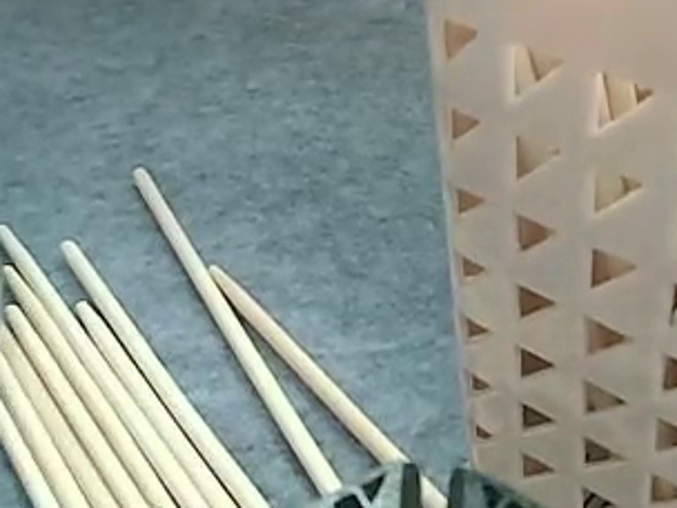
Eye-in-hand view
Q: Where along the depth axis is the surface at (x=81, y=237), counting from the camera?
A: 35 centimetres
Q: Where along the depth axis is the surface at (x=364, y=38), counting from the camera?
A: 46 centimetres
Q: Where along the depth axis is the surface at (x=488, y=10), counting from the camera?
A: 15 centimetres
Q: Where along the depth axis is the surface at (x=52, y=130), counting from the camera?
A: 42 centimetres
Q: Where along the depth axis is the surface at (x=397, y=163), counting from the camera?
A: 37 centimetres
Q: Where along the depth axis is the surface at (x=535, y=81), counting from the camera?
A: 15 centimetres
